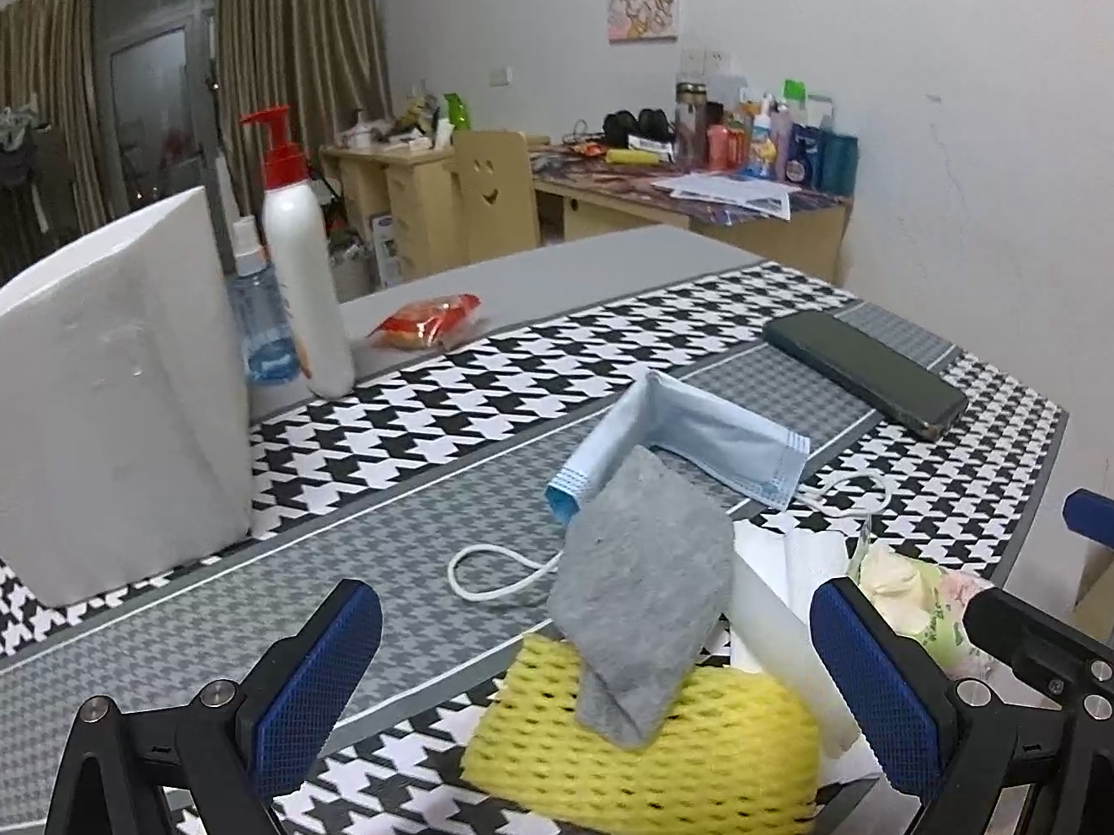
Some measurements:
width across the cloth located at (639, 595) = 5.7 centimetres
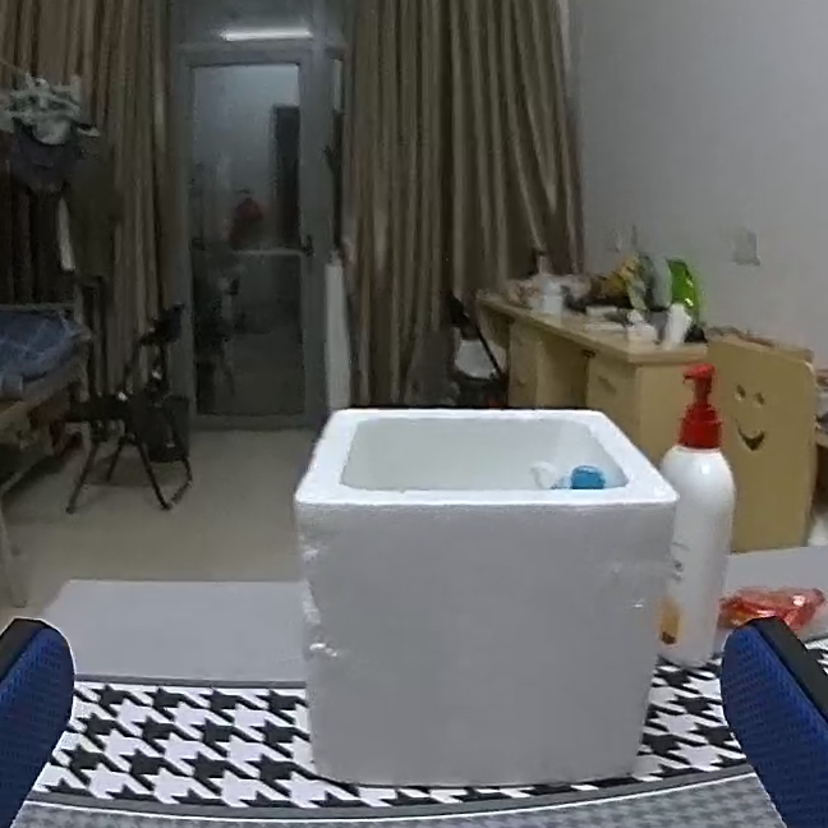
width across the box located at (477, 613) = 16.3 centimetres
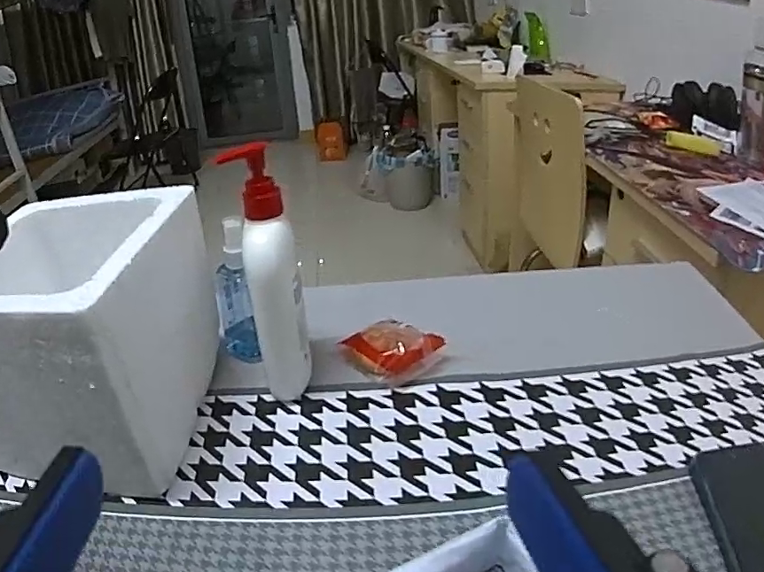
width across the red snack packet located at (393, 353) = 7.6 centimetres
